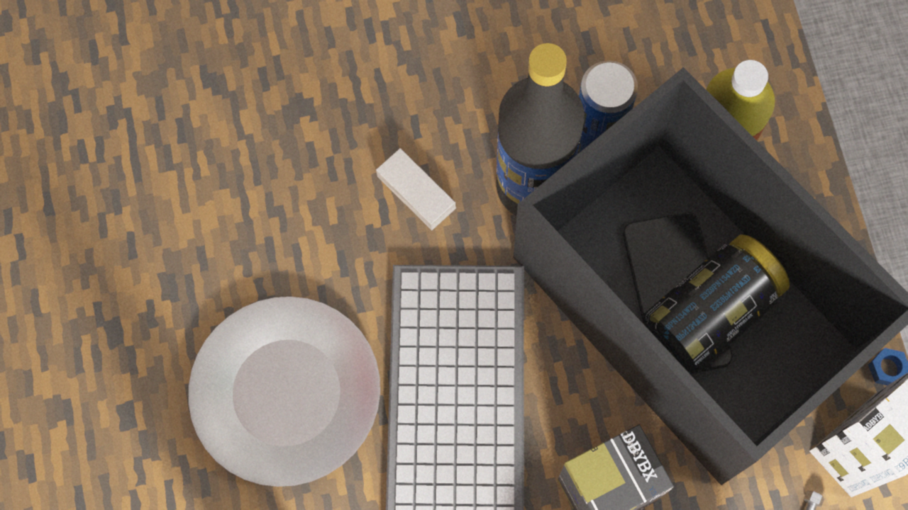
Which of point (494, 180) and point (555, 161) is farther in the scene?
point (494, 180)

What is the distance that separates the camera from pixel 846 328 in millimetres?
1290

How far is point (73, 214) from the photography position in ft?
4.475

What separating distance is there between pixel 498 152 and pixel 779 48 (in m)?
0.355

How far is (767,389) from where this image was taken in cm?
129.7

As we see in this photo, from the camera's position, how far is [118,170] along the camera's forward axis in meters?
1.377

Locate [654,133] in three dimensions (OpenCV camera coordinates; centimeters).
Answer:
(19.5, -11.9, 130.4)

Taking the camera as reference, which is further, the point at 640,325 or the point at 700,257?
the point at 700,257

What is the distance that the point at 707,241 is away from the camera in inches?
52.76

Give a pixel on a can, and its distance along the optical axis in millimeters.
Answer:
[605,98], 1245 millimeters

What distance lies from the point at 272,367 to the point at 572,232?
0.328 m

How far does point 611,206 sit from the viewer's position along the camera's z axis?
135.2 centimetres

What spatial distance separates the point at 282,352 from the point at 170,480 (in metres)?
0.162

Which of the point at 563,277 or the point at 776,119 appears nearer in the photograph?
the point at 563,277

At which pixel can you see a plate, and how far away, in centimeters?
(284,391), 130.4 centimeters

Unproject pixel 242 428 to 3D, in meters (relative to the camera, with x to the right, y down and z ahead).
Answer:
(-0.204, 0.169, 1.294)

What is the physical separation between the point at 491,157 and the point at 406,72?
0.426 ft

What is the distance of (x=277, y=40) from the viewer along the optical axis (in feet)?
4.642

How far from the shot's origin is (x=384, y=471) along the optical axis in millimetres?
1284
